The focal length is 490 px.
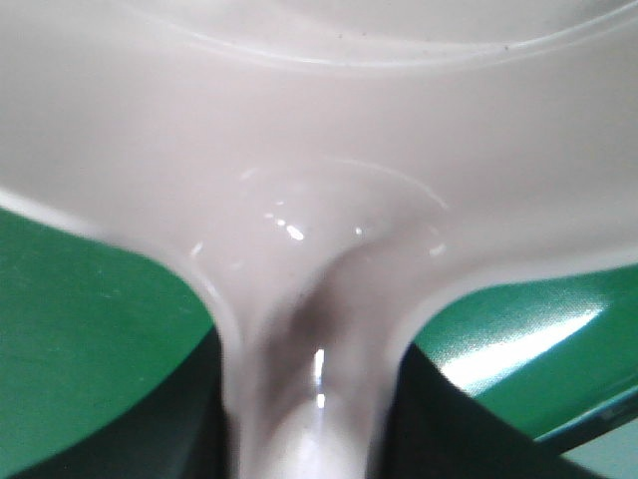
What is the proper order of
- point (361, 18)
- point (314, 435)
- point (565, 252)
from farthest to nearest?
point (565, 252), point (361, 18), point (314, 435)

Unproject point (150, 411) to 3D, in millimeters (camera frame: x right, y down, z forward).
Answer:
(-22, 28, 72)

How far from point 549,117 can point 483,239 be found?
0.109 ft

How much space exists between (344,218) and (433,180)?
0.025m

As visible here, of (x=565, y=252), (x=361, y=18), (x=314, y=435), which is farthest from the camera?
(x=565, y=252)

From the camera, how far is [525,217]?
11.9 centimetres

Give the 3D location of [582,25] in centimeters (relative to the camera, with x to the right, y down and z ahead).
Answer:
(6.4, -4.4, 11.4)

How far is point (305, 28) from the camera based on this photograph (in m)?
0.118

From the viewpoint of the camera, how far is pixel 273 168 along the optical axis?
0.404 ft

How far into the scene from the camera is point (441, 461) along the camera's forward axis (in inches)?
2.37

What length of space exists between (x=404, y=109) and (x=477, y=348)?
0.131 m

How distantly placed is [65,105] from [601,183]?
127 millimetres

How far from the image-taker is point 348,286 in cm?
11.1

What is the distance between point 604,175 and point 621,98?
0.018 meters

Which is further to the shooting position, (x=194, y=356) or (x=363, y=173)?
(x=363, y=173)

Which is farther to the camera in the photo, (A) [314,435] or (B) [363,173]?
(B) [363,173]

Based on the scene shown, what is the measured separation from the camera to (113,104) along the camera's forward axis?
116 millimetres

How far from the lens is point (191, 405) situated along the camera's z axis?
7.3cm

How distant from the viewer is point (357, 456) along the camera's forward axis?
90 mm

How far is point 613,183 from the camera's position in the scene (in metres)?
0.119

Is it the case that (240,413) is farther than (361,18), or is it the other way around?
(361,18)

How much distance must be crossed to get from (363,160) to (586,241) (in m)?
0.069

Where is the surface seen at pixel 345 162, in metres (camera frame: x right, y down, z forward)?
(0.010, -0.014, 0.124)
